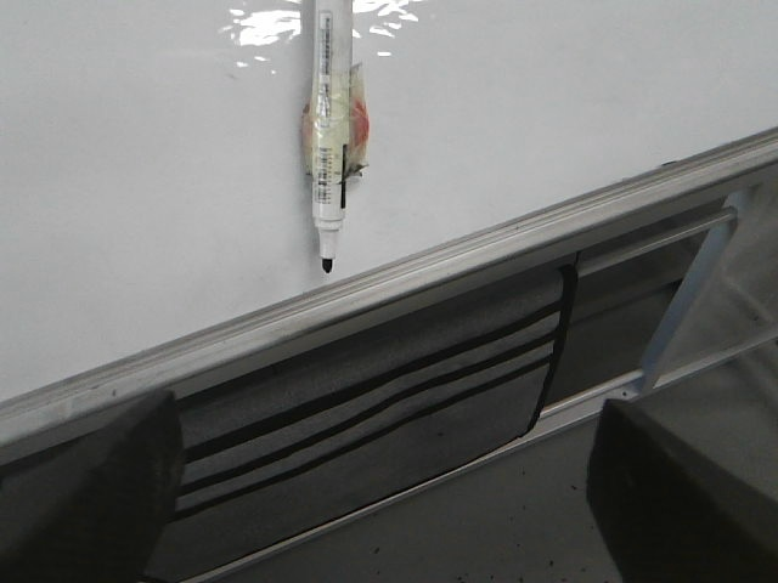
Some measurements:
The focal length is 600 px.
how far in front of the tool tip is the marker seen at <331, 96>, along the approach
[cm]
15.7 centimeters
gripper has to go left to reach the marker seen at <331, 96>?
yes
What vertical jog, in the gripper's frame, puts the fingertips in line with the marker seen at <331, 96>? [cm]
5.1 centimeters up
